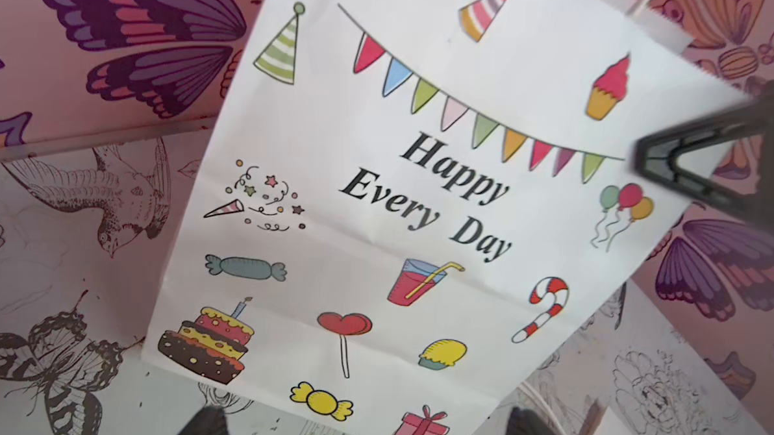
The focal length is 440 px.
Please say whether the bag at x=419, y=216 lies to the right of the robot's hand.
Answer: yep
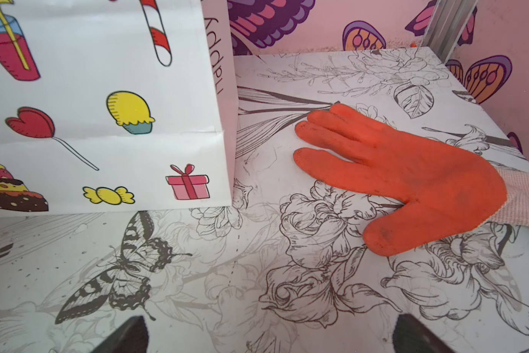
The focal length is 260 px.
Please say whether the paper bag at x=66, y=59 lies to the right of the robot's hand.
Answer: nope
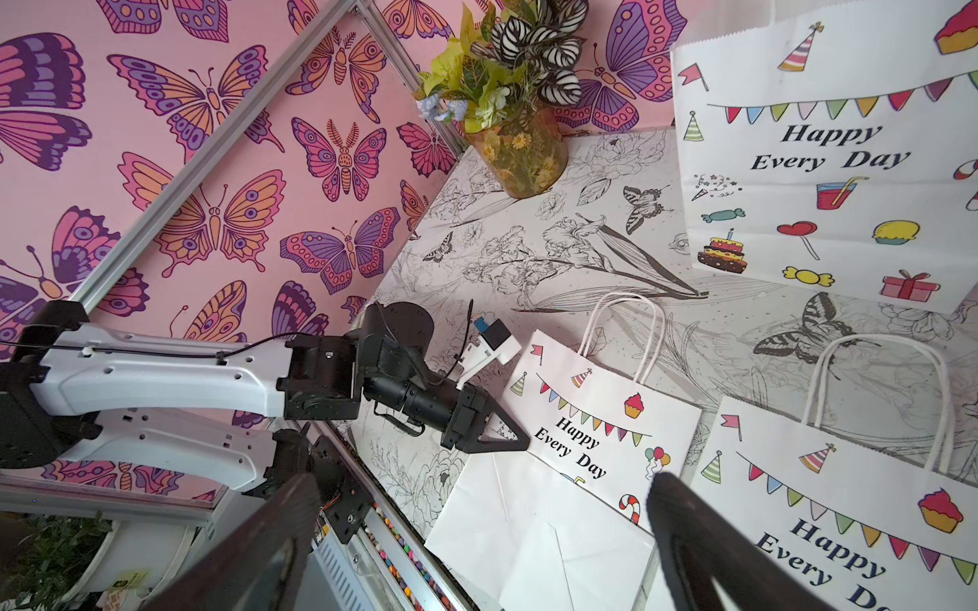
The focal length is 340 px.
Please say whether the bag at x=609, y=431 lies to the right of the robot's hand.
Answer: yep
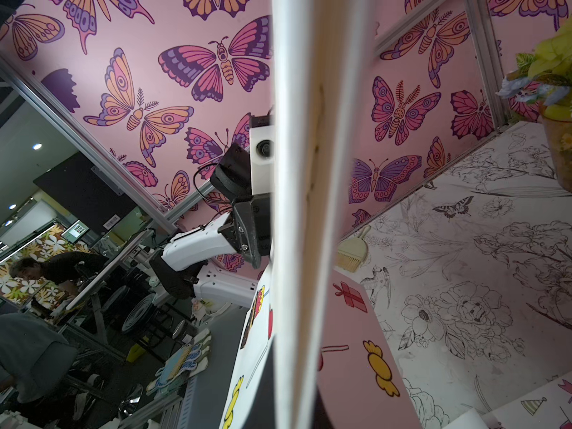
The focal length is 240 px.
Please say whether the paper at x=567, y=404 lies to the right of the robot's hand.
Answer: yep
